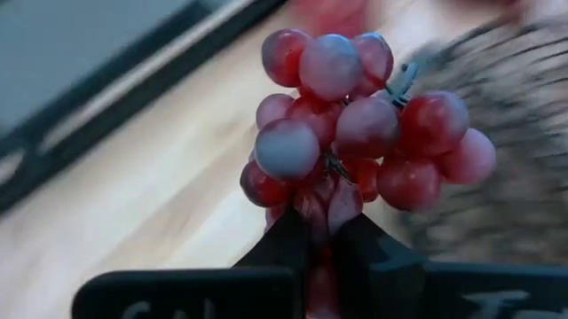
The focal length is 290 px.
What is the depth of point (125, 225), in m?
0.29
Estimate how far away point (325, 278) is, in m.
0.09
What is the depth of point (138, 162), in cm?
31.3
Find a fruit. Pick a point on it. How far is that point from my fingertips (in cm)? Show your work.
Where the fingertips would meet: at (313, 212), depth ≈ 11.0 cm
Fruit: at (466, 164), depth ≈ 9.1 cm
Ahead = object depth - fingertip depth = 9.1 - 11.0 = -1.9 cm
Right of the fingertips ≈ 4.7 cm
Down from the fingertips ≈ -1.8 cm
Distance = √(ahead² + right² + down²) = √((-1.9)² + 4.7² + (-1.8)²) = 5.4 cm
